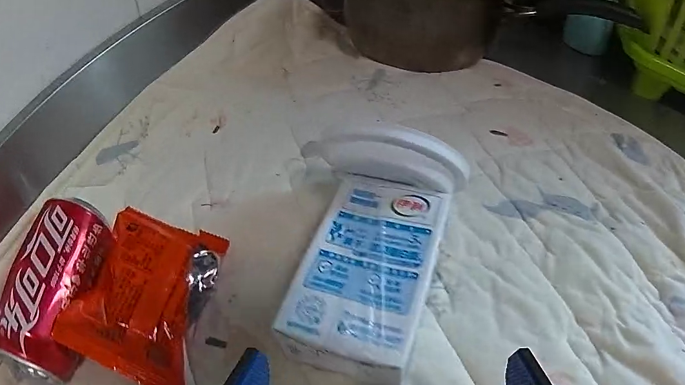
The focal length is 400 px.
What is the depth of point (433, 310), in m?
0.23
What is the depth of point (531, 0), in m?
0.51
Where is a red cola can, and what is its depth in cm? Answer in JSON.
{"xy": [49, 286], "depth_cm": 16.7}
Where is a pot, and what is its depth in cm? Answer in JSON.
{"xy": [417, 22], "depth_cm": 33.9}
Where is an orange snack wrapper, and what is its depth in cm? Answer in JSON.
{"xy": [140, 299], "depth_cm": 18.6}
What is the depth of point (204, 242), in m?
0.23
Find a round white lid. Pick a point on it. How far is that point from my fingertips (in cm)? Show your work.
Where the fingertips would meet: pixel (386, 354), depth ≈ 13.1 cm
Round white lid: pixel (391, 154), depth ≈ 20.4 cm
Ahead = object depth - fingertip depth = 20.4 - 13.1 = 7.3 cm
Right of the fingertips ≈ 0.2 cm
Down from the fingertips ≈ -8.5 cm
Distance = √(ahead² + right² + down²) = √(7.3² + 0.2² + (-8.5)²) = 11.2 cm
